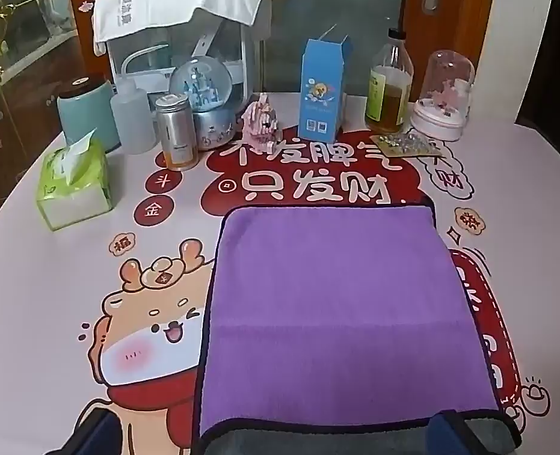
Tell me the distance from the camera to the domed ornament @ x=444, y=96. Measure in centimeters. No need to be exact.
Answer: 63 cm.
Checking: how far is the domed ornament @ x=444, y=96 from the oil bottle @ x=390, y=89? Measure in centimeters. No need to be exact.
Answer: 13 cm.
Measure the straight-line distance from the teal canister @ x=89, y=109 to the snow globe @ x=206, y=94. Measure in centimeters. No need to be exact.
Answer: 20 cm.
